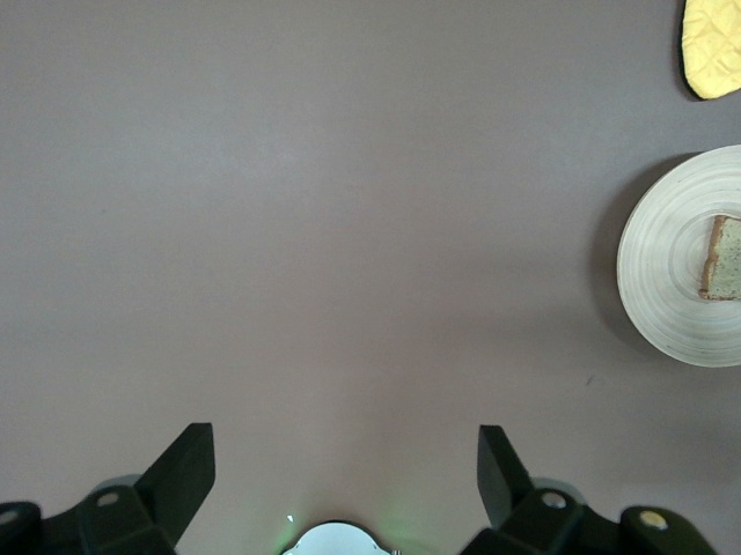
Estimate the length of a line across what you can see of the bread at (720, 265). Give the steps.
Actual size ≈ 11.7 cm
Opposite edges: (720, 216), (720, 300)
Size in the image = 300 − 216 = 84 px
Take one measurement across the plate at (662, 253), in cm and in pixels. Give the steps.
Actual size ≈ 26.6 cm
Opposite edges: (679, 165), (679, 359)
Size in the image = 359 − 165 = 194 px
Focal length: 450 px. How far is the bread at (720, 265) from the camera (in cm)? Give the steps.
Distance = focal length × actual size / size in the image = 450 × 11.7 / 84 = 62.7 cm
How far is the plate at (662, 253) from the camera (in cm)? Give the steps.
Distance = focal length × actual size / size in the image = 450 × 26.6 / 194 = 61.7 cm
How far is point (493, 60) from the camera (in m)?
0.591
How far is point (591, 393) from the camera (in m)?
0.676
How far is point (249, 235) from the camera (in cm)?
63.8
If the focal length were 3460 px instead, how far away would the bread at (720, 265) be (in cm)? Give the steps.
Distance = focal length × actual size / size in the image = 3460 × 11.7 / 84 = 481.9 cm
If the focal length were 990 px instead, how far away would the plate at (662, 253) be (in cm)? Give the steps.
Distance = focal length × actual size / size in the image = 990 × 26.6 / 194 = 135.7 cm
